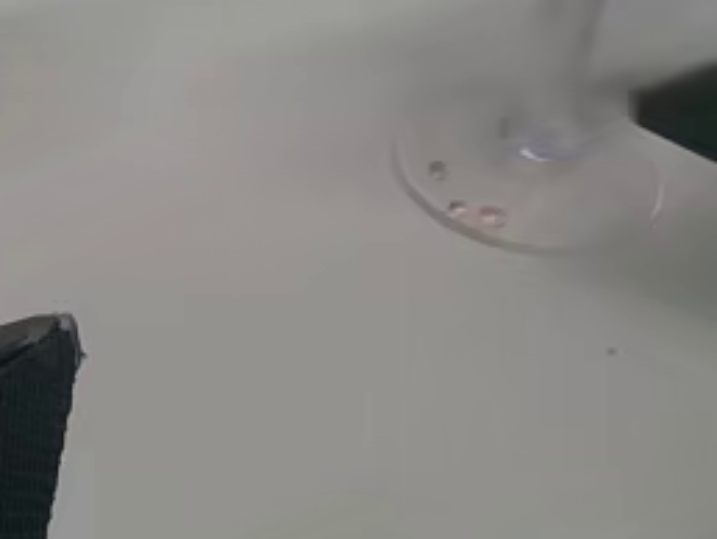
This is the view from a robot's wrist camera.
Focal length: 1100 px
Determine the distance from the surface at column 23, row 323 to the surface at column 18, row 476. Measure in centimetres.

About 2.0cm, straight-line.

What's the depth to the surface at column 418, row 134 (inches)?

The camera is 10.9in from the surface at column 418, row 134.

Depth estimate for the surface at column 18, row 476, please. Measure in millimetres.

Roughly 87mm.

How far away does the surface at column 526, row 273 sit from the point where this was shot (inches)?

9.7in.

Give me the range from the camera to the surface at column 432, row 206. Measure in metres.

Roughly 0.258m.

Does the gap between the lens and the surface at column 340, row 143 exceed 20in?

No.

